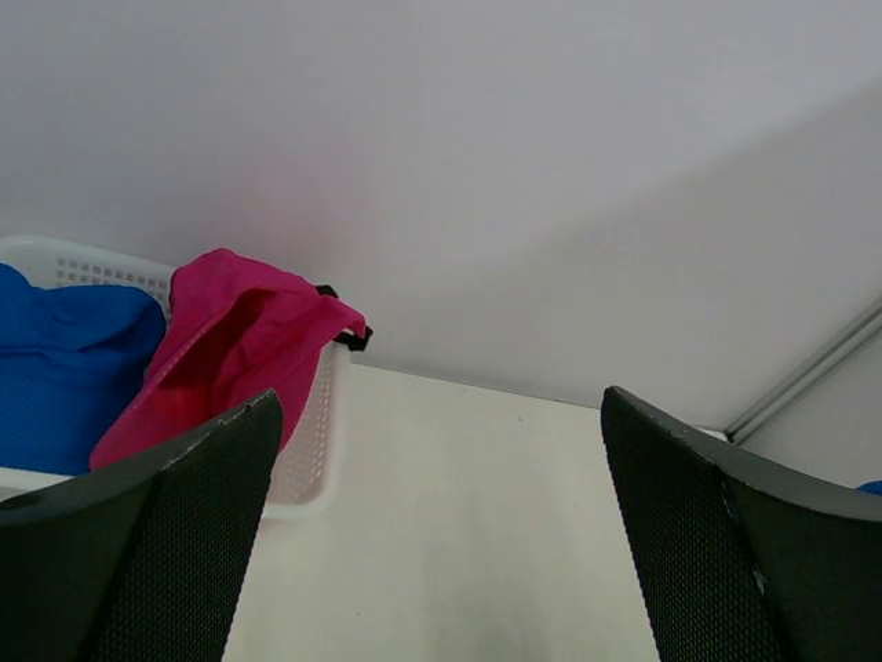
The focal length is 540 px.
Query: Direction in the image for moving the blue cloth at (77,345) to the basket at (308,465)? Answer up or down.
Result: down
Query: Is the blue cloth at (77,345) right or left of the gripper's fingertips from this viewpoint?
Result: left
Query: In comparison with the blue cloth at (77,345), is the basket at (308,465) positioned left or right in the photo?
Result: right
